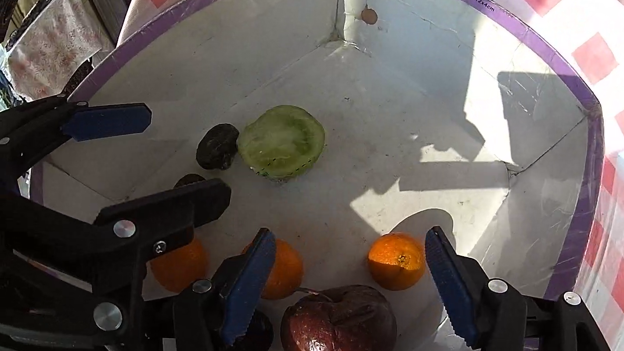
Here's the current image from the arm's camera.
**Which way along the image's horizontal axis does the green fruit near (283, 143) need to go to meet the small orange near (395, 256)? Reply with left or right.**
right

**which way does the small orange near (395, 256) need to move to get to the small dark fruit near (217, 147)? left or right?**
left

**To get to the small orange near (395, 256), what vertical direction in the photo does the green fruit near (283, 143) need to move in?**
down

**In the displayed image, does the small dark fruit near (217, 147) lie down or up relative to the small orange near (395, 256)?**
up

